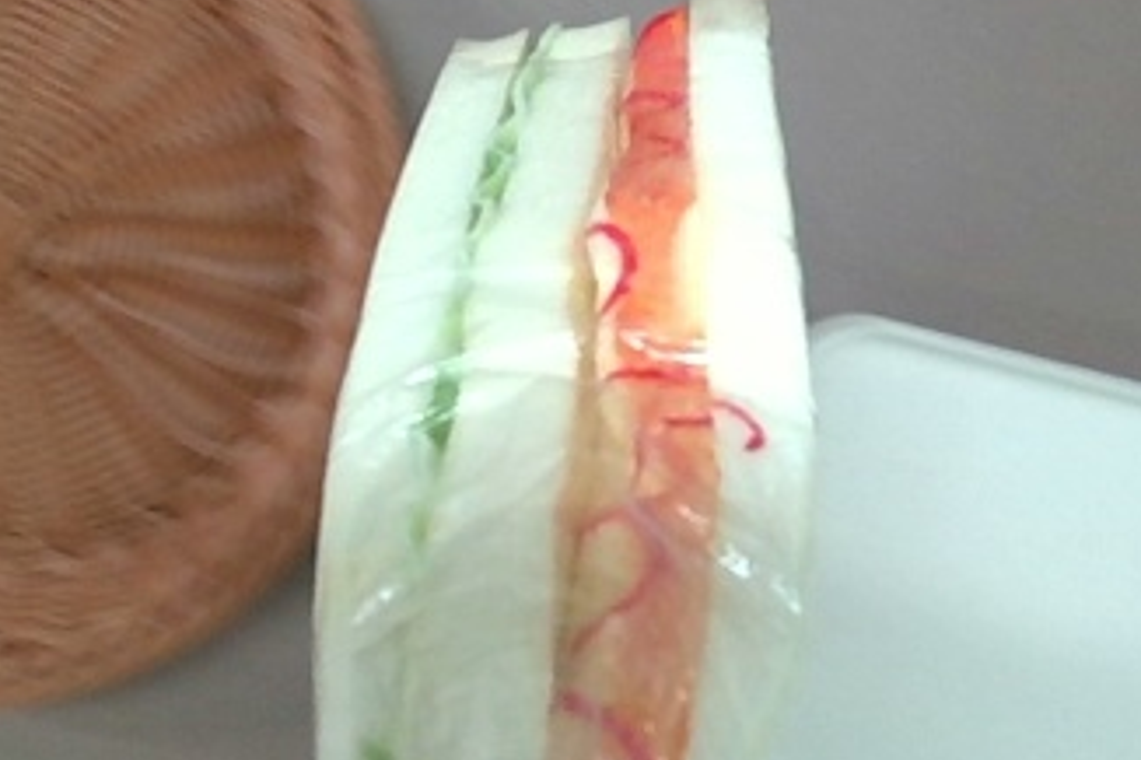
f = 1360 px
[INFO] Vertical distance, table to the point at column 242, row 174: 0.016 m
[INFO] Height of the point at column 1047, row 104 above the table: 0.000 m
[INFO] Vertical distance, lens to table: 0.468 m
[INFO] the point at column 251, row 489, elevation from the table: 0.038 m
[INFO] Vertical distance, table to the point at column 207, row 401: 0.016 m
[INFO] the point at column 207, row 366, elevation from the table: 0.015 m
